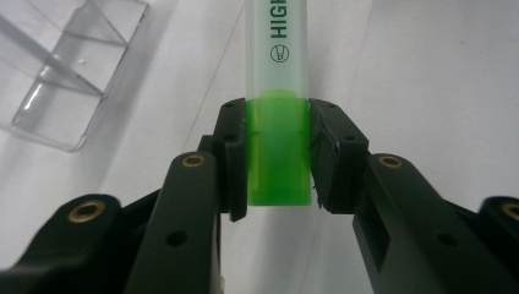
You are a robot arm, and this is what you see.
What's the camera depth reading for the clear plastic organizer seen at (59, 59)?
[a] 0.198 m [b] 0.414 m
a
